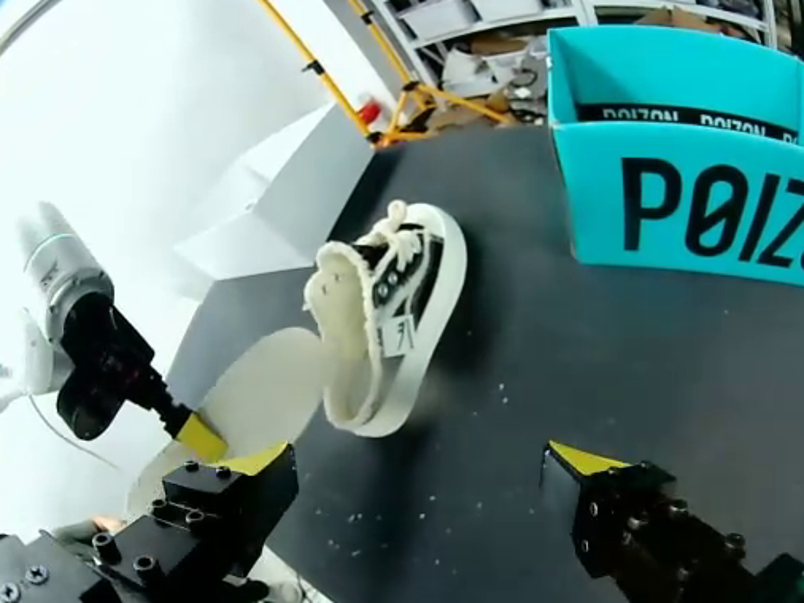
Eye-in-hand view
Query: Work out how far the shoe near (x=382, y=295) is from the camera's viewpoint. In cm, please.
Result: ~27.4 cm
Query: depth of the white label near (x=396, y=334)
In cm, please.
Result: ~29.0 cm
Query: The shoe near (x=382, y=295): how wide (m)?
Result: ~0.136 m
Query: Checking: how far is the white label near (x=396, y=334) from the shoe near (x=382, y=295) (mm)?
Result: ~38 mm
